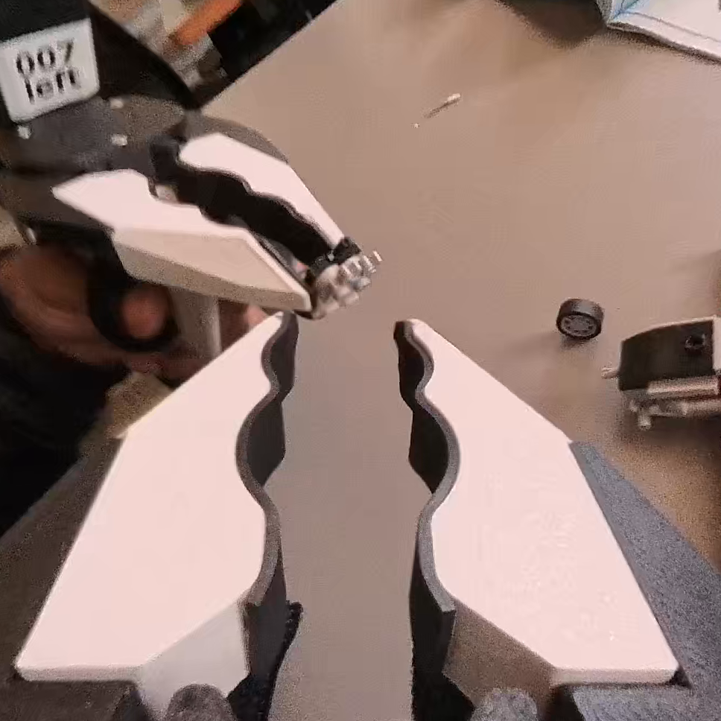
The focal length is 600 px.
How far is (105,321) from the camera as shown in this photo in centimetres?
21.1

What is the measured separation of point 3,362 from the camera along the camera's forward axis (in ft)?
0.904

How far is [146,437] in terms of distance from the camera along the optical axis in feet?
0.309

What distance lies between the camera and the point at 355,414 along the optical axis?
0.240 meters

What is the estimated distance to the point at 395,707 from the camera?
163 millimetres

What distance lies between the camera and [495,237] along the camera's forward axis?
26.1 cm

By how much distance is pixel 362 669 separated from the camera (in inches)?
6.86
